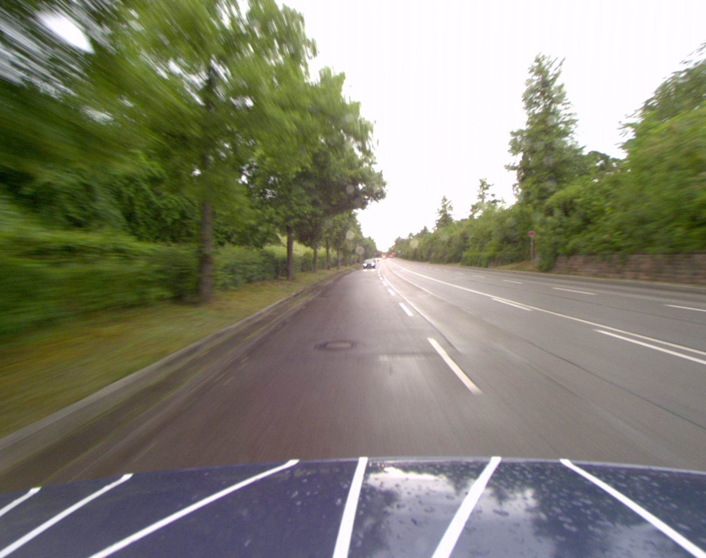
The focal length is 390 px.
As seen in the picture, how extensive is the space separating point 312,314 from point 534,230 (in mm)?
25251

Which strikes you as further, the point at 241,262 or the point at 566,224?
the point at 566,224

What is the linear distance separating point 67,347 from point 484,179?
5219cm

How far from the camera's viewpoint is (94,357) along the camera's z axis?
5.35 m

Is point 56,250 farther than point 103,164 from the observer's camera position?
Yes

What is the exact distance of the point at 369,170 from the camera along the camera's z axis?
16944mm

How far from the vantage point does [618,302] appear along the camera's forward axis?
12206mm

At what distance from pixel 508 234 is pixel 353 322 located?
29593mm

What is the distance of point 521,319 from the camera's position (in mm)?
9891

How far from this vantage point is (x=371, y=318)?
10.8m

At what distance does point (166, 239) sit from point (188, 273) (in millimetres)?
10156

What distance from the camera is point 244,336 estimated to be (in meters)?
8.05

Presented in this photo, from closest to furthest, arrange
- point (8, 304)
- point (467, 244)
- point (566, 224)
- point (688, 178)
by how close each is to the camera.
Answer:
point (8, 304), point (688, 178), point (566, 224), point (467, 244)

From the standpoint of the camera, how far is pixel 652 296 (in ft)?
43.3

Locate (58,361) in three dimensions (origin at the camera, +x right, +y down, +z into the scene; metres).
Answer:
(-3.68, 1.02, 5.08)

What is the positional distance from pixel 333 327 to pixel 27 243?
7.38 metres

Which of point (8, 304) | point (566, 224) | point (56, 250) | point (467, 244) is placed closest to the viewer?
point (8, 304)

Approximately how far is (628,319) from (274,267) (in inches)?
544

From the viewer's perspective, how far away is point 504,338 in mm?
7743

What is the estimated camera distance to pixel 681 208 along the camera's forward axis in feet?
47.4

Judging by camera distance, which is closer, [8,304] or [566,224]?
[8,304]

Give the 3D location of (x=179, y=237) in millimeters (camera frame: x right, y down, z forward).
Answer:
(-8142, -1967, 18756)

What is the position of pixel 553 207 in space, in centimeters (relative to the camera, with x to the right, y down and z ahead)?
(1267, -448, 2418)
